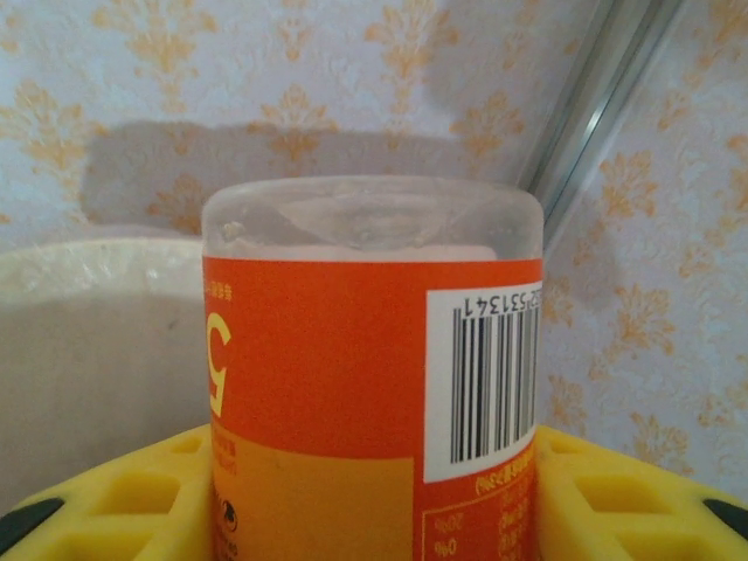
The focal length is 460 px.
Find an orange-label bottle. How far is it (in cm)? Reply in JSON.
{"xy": [372, 385], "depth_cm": 6.0}
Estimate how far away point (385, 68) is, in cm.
28.7
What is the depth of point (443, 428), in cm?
6.2
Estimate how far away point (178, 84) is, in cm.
26.3
